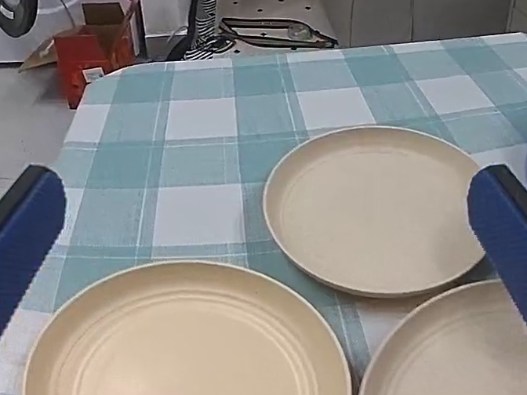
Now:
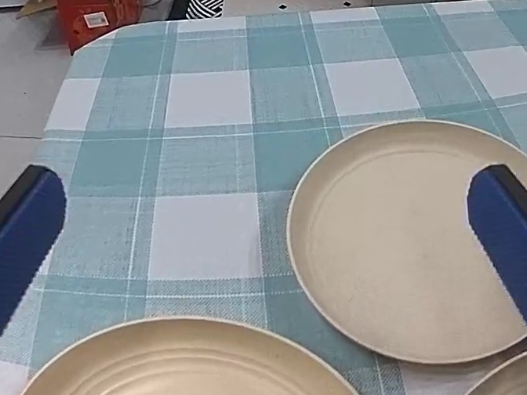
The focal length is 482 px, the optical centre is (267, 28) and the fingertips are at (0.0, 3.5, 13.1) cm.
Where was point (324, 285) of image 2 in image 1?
[296, 245]
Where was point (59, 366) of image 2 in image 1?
[78, 305]
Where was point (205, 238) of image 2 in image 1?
[197, 216]
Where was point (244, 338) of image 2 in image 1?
[229, 279]
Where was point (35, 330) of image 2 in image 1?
[57, 285]
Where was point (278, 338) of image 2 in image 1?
[257, 275]
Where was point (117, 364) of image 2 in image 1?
[126, 304]
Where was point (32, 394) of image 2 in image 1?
[51, 332]
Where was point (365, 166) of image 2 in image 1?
[329, 160]
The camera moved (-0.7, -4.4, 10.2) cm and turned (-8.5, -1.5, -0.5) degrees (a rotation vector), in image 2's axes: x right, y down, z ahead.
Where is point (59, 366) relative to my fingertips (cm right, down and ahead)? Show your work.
Same point in image 1: (78, 305)
Lens distortion: too large to triangulate
Estimated depth ≈ 20.1 cm
Right of the camera ≈ -11.6 cm
Down from the camera ≈ 18.9 cm
Offset = (right, down, depth) - fingertips = (-11.6, 18.9, 20.1) - (0.0, 3.5, 13.1) = (-11.6, 15.4, 7.0) cm
Between the fingers? no
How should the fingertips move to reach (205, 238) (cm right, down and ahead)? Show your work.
Same point in image 1: (197, 216)
Lens distortion: large, but it has little effect on this depth
Without the rotation = (197, 216) rotated by (8.5, 1.5, 0.5) degrees = (211, 137)
Disparity in y = 137 - 238 = -101 px
Pixels from centre = 137 - 28 = 109 px
Depth = (focal length × move down - pixels from centre × move ahead) / disparity = (482 × (-4.4) - 109 × 10.2) / (-101) = (-2120.8 - 1111.8) / (-101) = -3232.6 / (-101) = 32.0 cm
Right of the camera ≈ -4.5 cm
Down from the camera ≈ 15.0 cm
Offset = (right, down, depth) - fingertips = (-4.5, 15.0, 32.0) - (0.0, 3.5, 13.1) = (-4.5, 11.5, 18.9) cm
Between the fingers? no
